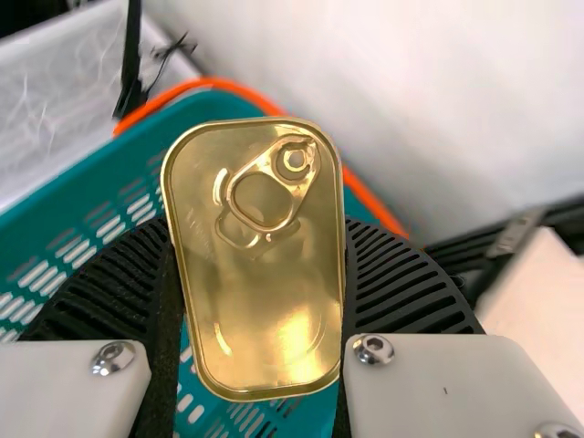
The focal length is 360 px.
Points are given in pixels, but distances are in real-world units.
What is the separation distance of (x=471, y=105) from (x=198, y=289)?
338 mm

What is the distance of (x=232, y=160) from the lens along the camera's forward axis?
108 millimetres

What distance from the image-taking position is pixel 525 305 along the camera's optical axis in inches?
11.03

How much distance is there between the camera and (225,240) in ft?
0.366

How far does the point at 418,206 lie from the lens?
0.494 metres

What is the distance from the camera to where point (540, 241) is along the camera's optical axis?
30.3cm

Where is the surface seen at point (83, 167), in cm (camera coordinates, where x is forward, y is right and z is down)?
(24.9, -14.7, -3.2)

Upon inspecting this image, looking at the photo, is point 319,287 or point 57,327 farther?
point 319,287

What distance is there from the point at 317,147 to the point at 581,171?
31.9 cm

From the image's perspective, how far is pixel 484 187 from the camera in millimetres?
395

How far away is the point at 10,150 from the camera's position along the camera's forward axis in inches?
18.89

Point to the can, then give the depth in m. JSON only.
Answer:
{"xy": [261, 302], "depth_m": 0.115}

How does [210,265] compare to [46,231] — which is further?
[46,231]

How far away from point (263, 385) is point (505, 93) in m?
0.328

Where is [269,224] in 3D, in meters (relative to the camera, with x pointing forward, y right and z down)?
(0.111, -0.007, 0.004)

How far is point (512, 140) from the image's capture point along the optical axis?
339 millimetres

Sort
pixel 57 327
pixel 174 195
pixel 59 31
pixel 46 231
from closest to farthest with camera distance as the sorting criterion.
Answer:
pixel 57 327
pixel 174 195
pixel 46 231
pixel 59 31

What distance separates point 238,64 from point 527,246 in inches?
19.71
